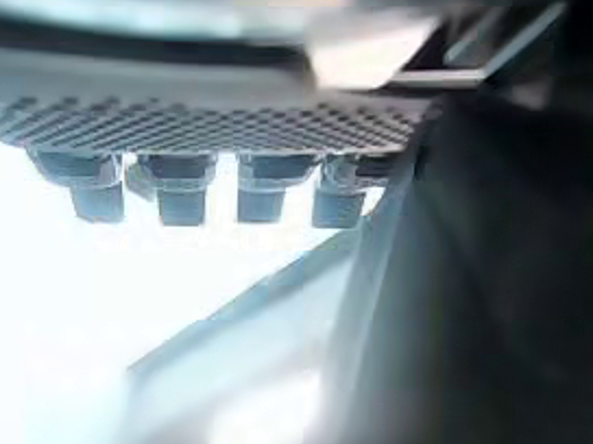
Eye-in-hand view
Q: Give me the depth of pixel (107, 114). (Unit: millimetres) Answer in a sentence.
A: Pixel (107, 114) has a depth from the camera of 66 mm.
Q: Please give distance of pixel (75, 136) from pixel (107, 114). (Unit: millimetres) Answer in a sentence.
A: The real-world distance between pixel (75, 136) and pixel (107, 114) is approximately 14 mm.
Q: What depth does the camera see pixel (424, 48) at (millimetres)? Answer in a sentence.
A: From where the picture was taken, pixel (424, 48) is about 54 mm away.
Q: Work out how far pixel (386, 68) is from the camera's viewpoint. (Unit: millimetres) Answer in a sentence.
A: The z-distance from the camera to pixel (386, 68) is 56 mm.
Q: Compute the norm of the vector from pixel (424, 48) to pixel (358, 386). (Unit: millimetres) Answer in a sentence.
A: The estimated distance from pixel (358, 386) to pixel (424, 48) is 29 mm.
